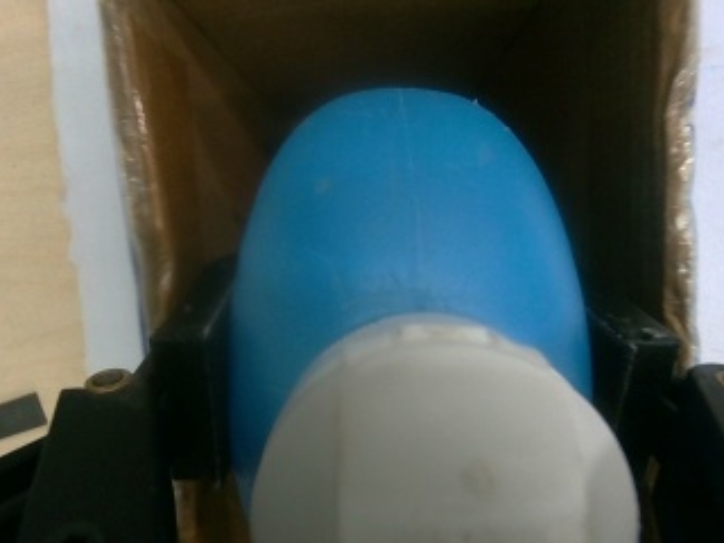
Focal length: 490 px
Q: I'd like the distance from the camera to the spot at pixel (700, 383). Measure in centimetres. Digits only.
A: 7.1
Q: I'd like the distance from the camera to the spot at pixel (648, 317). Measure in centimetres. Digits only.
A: 7.7
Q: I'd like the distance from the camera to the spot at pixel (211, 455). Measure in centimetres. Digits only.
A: 7.5
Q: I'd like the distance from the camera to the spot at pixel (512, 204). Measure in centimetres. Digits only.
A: 7.9
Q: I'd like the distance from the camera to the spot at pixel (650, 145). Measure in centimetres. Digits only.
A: 8.9
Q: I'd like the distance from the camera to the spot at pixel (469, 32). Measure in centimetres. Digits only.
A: 13.8
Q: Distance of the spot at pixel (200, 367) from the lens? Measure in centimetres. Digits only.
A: 7.1
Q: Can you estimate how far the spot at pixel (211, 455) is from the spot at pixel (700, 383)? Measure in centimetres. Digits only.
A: 7.3
